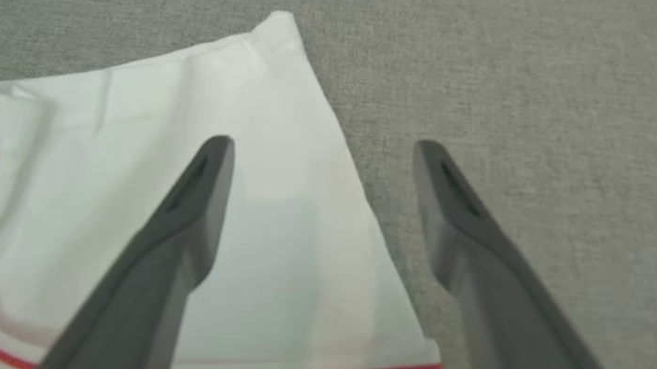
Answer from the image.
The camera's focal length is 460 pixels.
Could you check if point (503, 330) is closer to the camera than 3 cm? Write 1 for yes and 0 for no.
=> 0
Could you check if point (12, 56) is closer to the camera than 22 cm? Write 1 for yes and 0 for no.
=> 1
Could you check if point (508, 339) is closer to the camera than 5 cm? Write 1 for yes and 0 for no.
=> 0
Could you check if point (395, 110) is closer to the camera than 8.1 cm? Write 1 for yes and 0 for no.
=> 0
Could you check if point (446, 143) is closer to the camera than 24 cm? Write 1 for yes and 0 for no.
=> 1
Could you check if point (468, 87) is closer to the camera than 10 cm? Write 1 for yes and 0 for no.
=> 0
